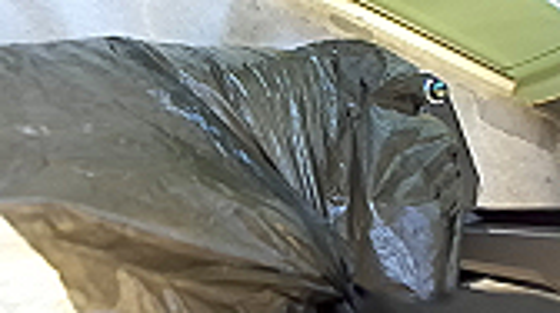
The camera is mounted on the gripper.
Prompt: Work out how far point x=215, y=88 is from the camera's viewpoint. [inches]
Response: 5.4 inches

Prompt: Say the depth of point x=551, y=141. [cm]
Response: 121.1 centimetres

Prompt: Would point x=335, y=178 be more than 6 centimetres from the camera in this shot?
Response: yes

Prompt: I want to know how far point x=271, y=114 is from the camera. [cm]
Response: 13.6 centimetres

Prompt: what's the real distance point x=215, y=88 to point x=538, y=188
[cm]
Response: 139.0 centimetres

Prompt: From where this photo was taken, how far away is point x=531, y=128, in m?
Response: 1.215 metres

